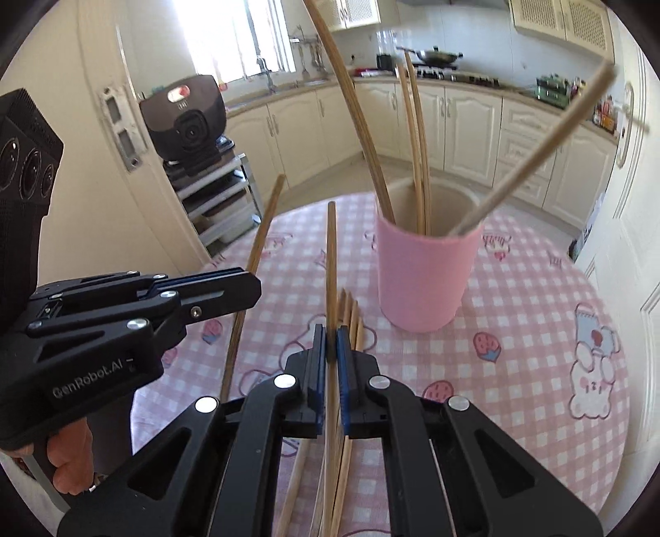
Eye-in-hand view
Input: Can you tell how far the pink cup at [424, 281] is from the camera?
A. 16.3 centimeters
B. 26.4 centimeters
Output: A
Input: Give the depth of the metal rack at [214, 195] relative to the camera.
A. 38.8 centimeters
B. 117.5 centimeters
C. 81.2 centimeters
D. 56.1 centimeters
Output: C
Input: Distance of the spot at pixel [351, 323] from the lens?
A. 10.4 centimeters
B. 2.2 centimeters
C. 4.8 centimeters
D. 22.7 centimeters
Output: D
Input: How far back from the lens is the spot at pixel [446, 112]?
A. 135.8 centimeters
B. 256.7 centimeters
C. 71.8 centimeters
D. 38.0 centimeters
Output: A
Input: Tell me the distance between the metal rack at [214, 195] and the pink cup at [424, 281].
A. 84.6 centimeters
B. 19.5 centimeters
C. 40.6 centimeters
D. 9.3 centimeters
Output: A
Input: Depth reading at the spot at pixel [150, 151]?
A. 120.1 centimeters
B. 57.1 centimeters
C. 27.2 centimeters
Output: C
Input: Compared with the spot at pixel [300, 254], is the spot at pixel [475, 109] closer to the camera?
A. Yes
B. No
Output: B
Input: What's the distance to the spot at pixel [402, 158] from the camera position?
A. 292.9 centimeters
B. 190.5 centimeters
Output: B
